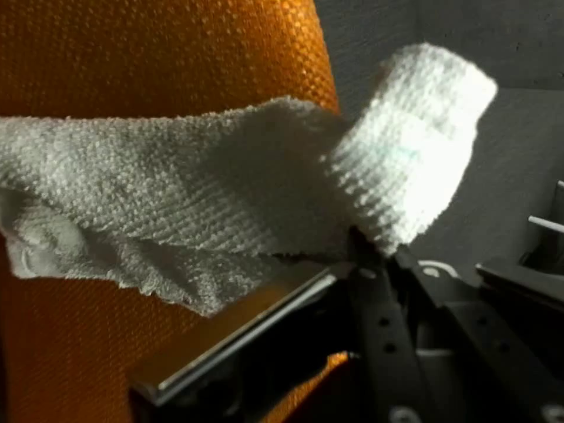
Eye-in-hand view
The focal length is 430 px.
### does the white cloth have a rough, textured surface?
yes, the white cloth looks rough and textured.

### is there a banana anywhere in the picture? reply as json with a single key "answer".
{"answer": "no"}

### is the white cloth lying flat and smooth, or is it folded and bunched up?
folded and bunched up

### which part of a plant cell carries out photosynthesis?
the chloroplast

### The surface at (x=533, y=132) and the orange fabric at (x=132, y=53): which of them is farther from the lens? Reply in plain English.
The surface at (x=533, y=132) is further away.

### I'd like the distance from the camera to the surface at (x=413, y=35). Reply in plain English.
Looks like 153.6 centimeters.

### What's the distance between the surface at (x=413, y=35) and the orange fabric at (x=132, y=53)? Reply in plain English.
Just about 153.5 centimeters.

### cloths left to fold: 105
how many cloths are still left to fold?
there are 105 cloths left to fold.

